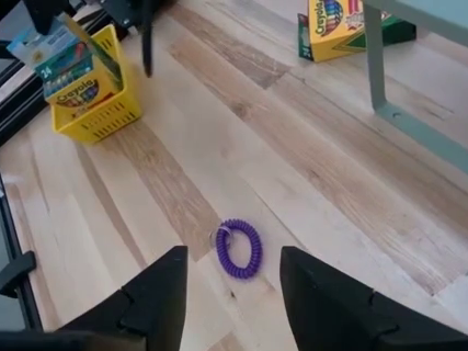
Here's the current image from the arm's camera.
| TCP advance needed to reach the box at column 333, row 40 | 30.5 centimeters. |
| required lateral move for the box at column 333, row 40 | Right. |
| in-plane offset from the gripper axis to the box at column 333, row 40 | 12.6 centimeters right, then 8.1 centimeters up. |
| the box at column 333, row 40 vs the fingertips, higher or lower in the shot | Higher. |
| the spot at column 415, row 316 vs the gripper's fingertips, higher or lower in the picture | Lower. |
